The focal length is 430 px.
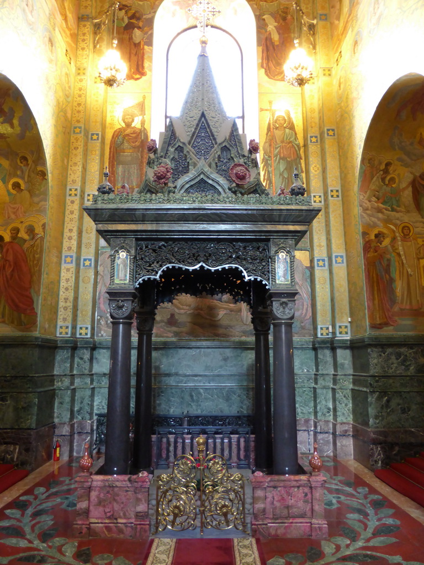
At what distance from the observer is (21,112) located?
9461 mm

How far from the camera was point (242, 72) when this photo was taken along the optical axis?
13562mm

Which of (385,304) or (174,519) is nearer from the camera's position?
(174,519)

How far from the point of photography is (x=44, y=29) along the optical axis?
408 inches

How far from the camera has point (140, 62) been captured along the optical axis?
1306 centimetres

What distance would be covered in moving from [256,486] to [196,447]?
381cm

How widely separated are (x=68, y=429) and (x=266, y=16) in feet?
43.3

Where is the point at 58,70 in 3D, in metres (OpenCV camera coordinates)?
(-3.98, -5.49, 11.26)

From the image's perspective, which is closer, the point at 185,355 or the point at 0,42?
the point at 0,42

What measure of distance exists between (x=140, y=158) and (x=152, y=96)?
6.72ft

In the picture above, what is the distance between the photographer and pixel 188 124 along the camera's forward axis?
7.52 m

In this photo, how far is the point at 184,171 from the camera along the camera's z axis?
7172 mm

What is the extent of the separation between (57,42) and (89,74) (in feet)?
4.93

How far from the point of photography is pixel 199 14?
870 centimetres

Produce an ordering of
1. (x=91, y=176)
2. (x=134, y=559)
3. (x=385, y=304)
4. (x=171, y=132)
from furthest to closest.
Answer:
(x=91, y=176) > (x=385, y=304) > (x=171, y=132) > (x=134, y=559)

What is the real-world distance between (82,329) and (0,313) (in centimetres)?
211

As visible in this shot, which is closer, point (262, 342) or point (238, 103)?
point (262, 342)

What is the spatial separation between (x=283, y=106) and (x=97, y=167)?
572 centimetres

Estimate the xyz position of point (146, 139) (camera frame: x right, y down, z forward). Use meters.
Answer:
(-1.92, -4.16, 12.66)

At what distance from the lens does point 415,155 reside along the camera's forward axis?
380 inches

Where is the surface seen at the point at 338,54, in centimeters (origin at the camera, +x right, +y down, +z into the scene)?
(354, -638, 1218)

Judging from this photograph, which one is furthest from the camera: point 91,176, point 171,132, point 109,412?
point 91,176

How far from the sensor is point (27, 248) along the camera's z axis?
10273mm
